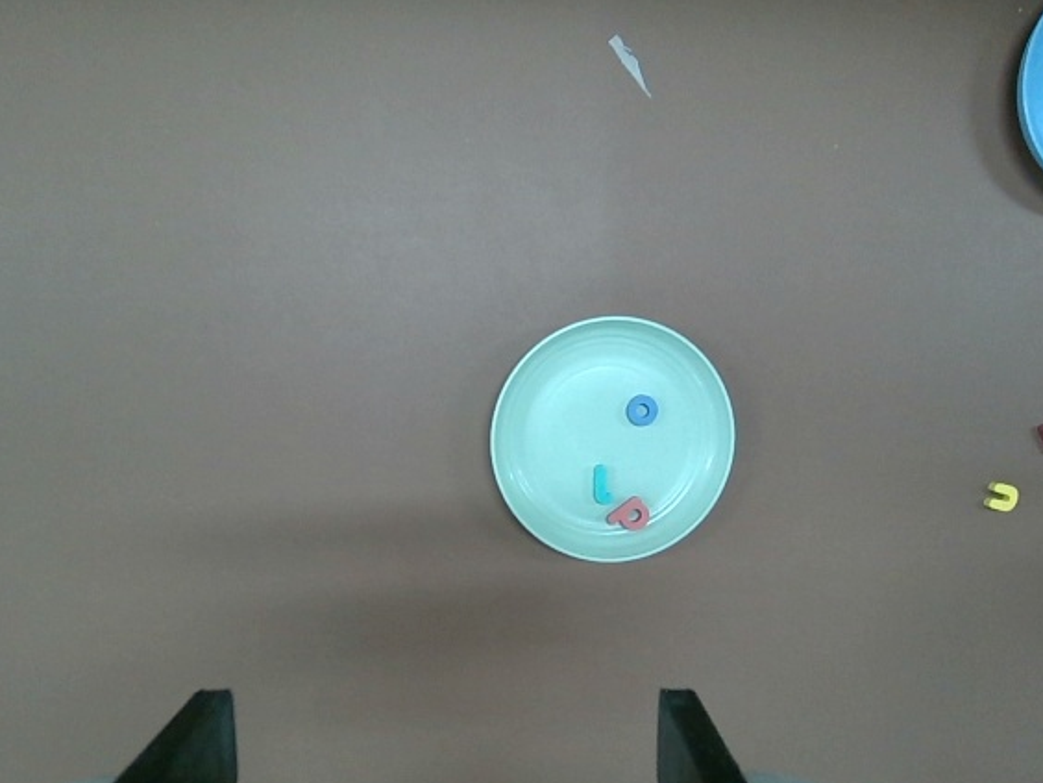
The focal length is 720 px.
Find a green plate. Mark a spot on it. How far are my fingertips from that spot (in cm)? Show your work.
Where the fingertips would meet: pixel (448, 705), depth ≈ 16.4 cm
Green plate: pixel (559, 417), depth ≈ 58.5 cm
Forward = object depth - fingertip depth = 58.5 - 16.4 = 42.1 cm
Right of the fingertips ≈ 6.4 cm
Down from the fingertips ≈ -7.6 cm
Total distance = sqrt(forward^2 + right^2 + down^2) = sqrt(42.1^2 + 6.4^2 + (-7.6)^2) = 43.3 cm
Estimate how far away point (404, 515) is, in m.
0.590
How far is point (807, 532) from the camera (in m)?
0.619
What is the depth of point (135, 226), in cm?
54.9
